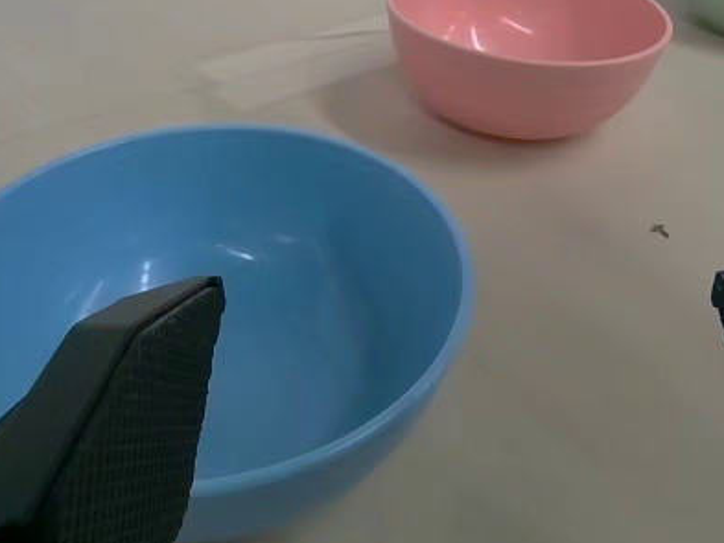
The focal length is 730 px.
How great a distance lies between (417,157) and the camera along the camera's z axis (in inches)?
12.86

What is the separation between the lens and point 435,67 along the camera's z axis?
1.015 feet

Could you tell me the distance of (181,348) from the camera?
0.290ft

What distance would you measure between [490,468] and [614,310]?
0.083 meters

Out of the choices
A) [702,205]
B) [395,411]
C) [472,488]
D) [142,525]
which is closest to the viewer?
[142,525]

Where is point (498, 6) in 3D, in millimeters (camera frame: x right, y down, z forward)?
(75, -147, 391)

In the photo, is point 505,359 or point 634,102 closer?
point 505,359

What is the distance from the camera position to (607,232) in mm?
287

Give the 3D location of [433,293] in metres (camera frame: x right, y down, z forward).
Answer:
(0.021, 0.006, 0.207)

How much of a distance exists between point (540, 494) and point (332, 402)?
63 millimetres

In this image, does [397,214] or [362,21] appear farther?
[362,21]

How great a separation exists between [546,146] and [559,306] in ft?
0.361

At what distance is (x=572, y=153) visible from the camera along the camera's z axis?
1.084 ft

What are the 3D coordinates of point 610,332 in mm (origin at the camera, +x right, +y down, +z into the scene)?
(84, 21, 242)

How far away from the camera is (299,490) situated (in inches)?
6.15

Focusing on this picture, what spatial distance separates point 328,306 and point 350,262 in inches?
0.64

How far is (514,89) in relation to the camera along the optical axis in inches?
11.73

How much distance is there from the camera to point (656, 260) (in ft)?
0.898

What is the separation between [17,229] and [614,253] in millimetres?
206

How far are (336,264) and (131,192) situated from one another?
0.070 metres

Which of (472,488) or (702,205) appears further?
(702,205)

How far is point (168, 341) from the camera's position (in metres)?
0.084

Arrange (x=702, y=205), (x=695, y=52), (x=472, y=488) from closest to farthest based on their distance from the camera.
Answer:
(x=472, y=488)
(x=702, y=205)
(x=695, y=52)
